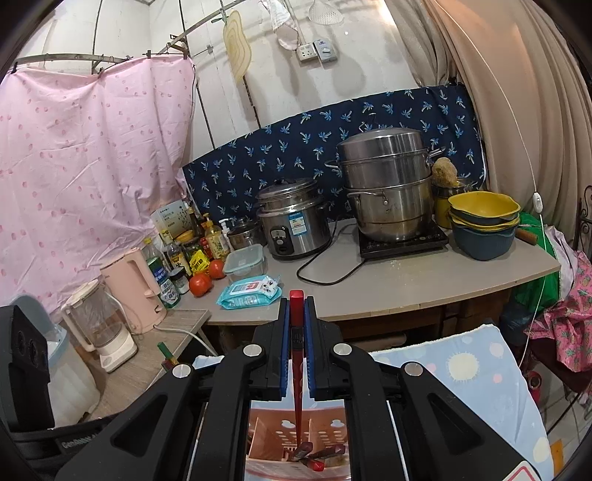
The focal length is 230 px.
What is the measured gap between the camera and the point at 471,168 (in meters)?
0.68

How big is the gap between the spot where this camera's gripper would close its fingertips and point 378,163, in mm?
555

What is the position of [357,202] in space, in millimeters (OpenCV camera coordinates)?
(182, -141, 675)

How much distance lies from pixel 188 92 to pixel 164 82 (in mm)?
168

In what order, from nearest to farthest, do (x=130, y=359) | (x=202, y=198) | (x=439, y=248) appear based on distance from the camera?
1. (x=130, y=359)
2. (x=439, y=248)
3. (x=202, y=198)

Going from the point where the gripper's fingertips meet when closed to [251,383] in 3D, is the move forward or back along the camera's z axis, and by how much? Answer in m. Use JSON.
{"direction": "back", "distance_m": 0.058}

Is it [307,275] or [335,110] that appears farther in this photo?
[335,110]

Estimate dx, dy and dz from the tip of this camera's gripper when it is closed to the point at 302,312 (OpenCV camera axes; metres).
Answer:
(0.001, -0.004, -0.013)

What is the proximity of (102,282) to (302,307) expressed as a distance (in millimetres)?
712

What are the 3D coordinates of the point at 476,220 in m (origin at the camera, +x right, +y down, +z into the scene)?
(0.454, -0.071, 0.450)

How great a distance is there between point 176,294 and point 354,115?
1005mm

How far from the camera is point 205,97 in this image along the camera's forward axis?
990 mm

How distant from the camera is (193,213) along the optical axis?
3.304 feet

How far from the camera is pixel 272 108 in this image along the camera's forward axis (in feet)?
3.19

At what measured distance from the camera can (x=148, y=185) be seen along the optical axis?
87.9 centimetres

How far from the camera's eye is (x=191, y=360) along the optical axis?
53.5 centimetres

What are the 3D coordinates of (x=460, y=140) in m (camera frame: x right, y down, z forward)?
(0.654, -0.434, 0.670)

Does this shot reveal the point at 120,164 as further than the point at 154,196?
No

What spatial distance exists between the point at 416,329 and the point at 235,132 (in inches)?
47.21

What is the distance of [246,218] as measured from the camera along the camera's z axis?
3.673 feet

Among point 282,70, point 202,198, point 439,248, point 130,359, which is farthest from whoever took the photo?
point 202,198

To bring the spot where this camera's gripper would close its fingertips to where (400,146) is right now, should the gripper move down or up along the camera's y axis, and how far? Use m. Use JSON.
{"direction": "up", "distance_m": 0.312}

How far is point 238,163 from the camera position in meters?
1.02

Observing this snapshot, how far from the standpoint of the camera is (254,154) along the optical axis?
981 mm

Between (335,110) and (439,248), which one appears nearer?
(439,248)

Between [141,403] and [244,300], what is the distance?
23.63 inches

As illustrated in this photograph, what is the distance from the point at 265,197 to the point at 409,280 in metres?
0.54
